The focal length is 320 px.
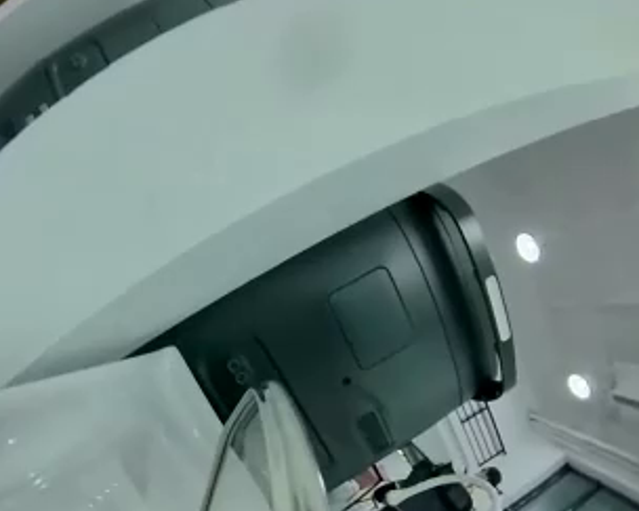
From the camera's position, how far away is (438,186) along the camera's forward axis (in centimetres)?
57.4

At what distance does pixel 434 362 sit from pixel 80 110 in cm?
64.7

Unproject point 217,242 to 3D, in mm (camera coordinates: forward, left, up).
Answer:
(257, 83, 12)

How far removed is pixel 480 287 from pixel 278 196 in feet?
1.423

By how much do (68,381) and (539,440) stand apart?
21.970 ft

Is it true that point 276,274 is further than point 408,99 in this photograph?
Yes

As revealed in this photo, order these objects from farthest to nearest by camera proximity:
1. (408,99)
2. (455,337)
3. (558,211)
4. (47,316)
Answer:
(558,211) > (455,337) > (408,99) > (47,316)

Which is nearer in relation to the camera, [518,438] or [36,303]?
[36,303]

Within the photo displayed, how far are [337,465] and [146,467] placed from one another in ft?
1.366

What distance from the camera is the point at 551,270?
13.320ft

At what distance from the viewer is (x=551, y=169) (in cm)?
374.7

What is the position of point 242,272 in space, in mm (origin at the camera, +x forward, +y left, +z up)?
(399, 97, -19)

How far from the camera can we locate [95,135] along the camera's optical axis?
0.828 ft

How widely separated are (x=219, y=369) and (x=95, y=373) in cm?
28.9

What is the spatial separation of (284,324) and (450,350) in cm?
33.3

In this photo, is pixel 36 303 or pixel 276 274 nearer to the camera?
pixel 36 303

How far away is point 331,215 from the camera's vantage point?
38.2 cm

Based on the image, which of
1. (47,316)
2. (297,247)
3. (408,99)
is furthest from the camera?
(297,247)

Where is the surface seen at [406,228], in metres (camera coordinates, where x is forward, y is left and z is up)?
(0.583, -0.157, 0.052)

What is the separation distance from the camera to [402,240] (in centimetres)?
57.7

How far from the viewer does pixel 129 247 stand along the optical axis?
0.233m

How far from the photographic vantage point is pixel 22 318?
0.696 ft

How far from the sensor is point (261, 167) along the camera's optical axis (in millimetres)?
254
